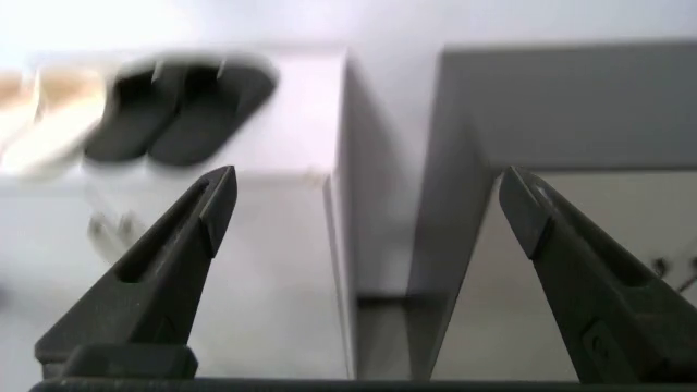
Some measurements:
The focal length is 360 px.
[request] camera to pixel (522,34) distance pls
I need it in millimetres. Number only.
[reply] 631
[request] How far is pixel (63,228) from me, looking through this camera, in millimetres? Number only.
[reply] 500
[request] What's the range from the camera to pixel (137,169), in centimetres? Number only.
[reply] 41.3
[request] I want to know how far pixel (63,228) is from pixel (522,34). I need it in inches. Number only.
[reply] 31.7
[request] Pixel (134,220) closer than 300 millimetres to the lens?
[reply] No.
